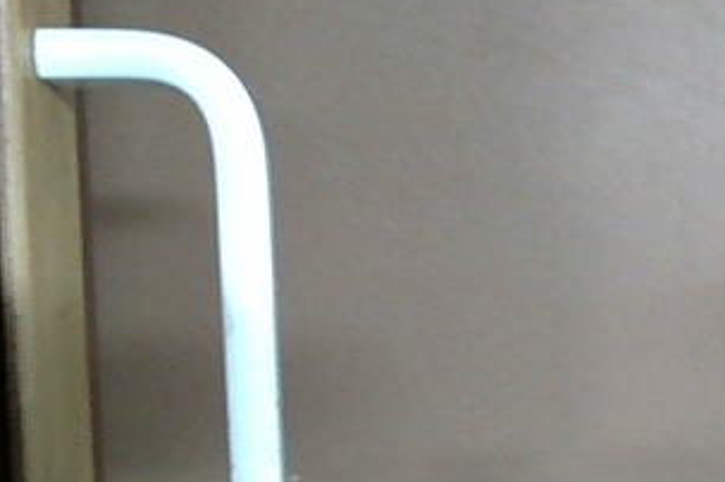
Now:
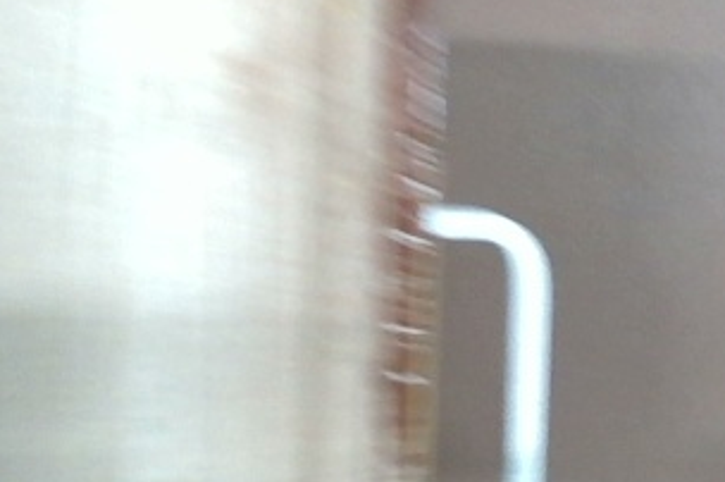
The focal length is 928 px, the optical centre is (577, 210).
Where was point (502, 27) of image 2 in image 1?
out of view
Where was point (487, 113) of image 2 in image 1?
out of view
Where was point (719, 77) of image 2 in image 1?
out of view
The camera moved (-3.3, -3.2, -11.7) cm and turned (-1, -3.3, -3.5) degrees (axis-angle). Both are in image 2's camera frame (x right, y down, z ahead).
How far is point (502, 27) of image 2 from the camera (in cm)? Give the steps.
Match in image 1: out of view, so can't triangulate
Estimated depth ≈ 39.0 cm
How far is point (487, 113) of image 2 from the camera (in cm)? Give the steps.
Match in image 1: out of view, so can't triangulate
Estimated depth ≈ 38.9 cm
